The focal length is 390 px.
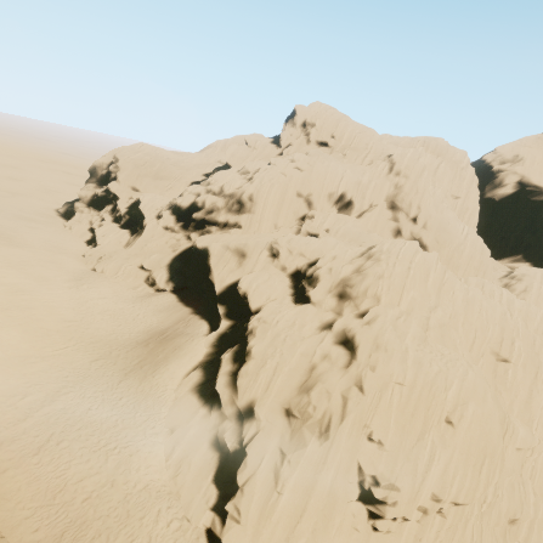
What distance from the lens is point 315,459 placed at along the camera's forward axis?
1814cm

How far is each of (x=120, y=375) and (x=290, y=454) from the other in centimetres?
1375

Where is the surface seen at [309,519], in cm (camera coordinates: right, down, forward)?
(169, 1146, 1757)

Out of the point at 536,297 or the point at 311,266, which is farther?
the point at 536,297

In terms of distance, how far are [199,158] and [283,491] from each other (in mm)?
59911

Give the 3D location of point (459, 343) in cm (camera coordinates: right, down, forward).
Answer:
(1318, 514, 2846)

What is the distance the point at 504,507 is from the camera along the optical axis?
25269 mm

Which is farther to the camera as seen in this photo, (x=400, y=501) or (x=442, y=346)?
(x=442, y=346)

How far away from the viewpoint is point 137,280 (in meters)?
44.1

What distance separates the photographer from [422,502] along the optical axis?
18.3 metres

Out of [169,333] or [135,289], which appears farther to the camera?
[135,289]

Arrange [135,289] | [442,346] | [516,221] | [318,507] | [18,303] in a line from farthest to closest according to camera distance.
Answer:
[516,221] > [135,289] > [18,303] > [442,346] > [318,507]

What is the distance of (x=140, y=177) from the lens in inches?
2389

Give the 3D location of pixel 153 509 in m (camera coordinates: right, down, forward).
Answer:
(-5.59, 11.24, 17.37)

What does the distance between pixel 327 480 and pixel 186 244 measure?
34328 millimetres

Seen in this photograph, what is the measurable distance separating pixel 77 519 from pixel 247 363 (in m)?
11.7

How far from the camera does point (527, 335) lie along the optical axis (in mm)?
34569

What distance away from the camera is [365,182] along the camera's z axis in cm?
4629

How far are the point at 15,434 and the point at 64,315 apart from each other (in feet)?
46.6

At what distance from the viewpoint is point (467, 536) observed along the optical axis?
19.4 meters

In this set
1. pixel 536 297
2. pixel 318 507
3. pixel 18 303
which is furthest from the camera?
pixel 536 297

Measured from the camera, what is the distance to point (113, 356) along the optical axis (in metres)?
28.3

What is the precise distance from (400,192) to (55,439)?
4215 centimetres
